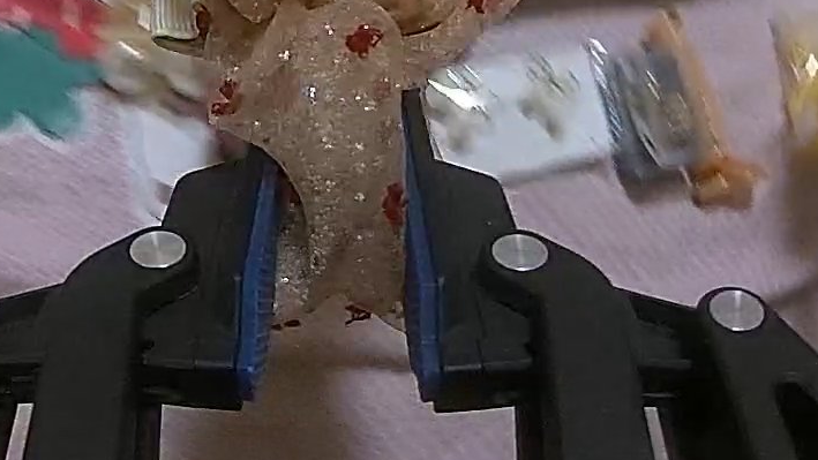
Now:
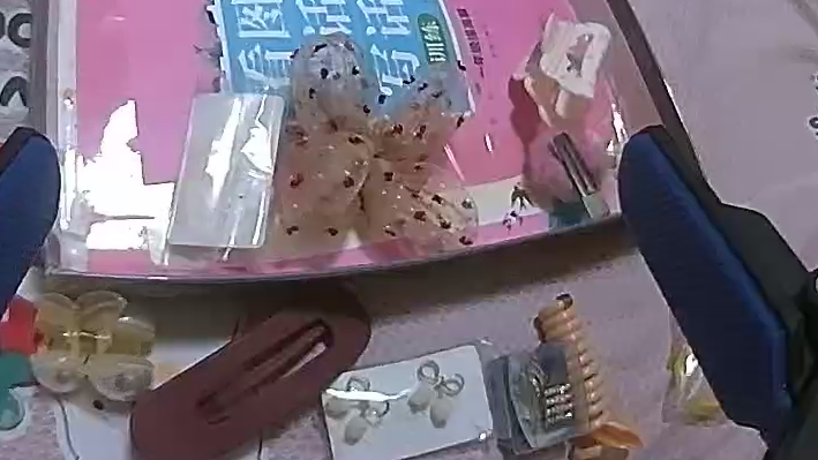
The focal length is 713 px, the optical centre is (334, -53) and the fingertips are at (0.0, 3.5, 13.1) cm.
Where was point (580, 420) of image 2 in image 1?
[703, 142]
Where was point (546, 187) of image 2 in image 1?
out of view
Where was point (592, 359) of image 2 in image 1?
[706, 79]
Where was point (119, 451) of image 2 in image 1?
[190, 158]
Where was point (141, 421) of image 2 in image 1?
[215, 122]
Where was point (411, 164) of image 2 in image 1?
out of view
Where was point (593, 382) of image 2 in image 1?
[710, 99]
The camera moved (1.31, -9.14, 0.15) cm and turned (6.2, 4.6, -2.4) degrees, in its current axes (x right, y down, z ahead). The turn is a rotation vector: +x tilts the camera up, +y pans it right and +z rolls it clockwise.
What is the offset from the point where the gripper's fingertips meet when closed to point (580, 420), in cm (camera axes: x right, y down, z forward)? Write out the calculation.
In image 1: (703, 142)
Lens distortion: too large to triangulate
Depth by eye ≈ 23.3 cm
Right of the camera ≈ 10.2 cm
Down from the camera ≈ 19.5 cm
From the fingertips = (right, down, depth) − fingertips = (10.2, 19.5, 23.3) − (0.0, 3.5, 13.1) = (10.2, 16.0, 10.2) cm
If I closed now, would that point be between the fingertips? no
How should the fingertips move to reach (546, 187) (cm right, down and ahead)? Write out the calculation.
In image 1: out of view, so can't triangulate
Depth by eye ≈ 31.2 cm
Right of the camera ≈ 10.0 cm
Down from the camera ≈ 11.3 cm
From the fingertips = (right, down, depth) − fingertips = (10.0, 11.3, 31.2) − (0.0, 3.5, 13.1) = (10.0, 7.8, 18.1) cm
If I closed now, would that point be between the fingertips? no
